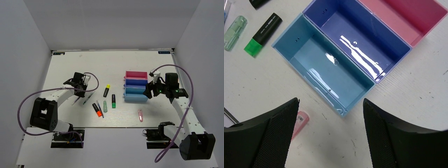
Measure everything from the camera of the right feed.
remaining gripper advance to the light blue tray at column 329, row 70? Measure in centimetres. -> 12.5 cm.
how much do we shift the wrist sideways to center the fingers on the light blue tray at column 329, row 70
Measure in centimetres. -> Left by 0.9 cm.
